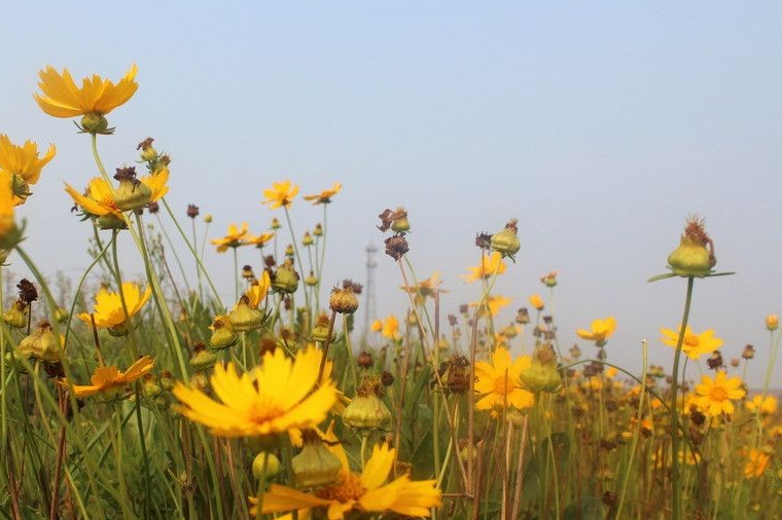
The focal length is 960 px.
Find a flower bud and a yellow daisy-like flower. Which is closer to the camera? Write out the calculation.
Flower bud: at (692, 252), depth ≈ 32.5 cm
Yellow daisy-like flower: at (350, 495), depth ≈ 26.3 cm
Depths: 26.3 < 32.5
Closer: yellow daisy-like flower
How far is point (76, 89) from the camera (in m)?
0.36
